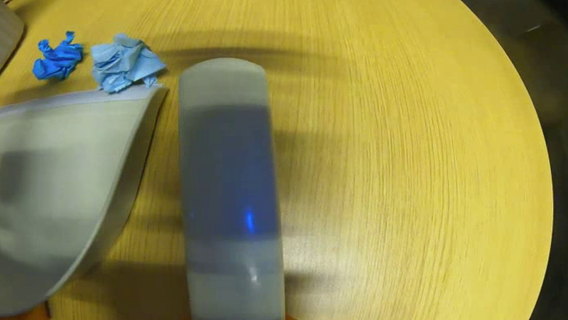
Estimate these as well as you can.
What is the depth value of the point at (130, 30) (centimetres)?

Its depth is about 17.0 cm.

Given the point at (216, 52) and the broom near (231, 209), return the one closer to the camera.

The broom near (231, 209) is nearer.

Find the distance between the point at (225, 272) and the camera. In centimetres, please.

It's roughly 7.6 cm from the lens.

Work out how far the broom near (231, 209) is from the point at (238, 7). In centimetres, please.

It's about 20.5 cm.

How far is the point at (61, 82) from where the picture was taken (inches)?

It's about 5.9 in away.

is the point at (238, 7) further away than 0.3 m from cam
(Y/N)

N.

